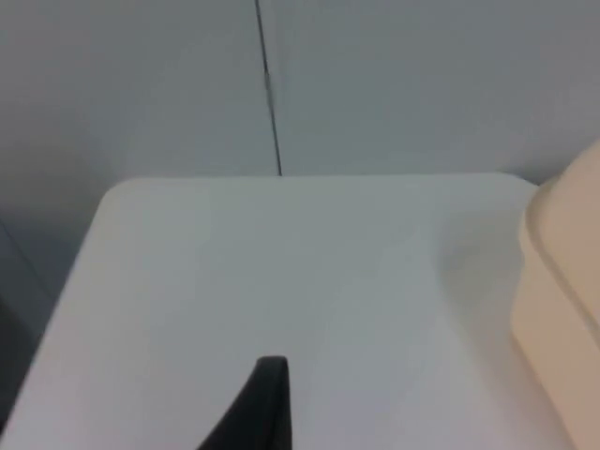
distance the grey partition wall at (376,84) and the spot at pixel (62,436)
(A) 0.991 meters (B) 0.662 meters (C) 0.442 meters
(C) 0.442 meters
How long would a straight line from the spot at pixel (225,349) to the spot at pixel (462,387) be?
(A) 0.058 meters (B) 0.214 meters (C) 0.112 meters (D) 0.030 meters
(B) 0.214 meters
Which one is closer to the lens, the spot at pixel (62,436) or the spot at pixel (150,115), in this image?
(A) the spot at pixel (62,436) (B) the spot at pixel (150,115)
(A) the spot at pixel (62,436)
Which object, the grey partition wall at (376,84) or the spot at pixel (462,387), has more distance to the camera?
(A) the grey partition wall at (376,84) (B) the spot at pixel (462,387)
(A) the grey partition wall at (376,84)
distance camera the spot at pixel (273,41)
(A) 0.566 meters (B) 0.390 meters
(A) 0.566 meters
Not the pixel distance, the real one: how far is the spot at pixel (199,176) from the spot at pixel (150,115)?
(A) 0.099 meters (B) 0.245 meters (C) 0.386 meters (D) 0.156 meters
(A) 0.099 meters
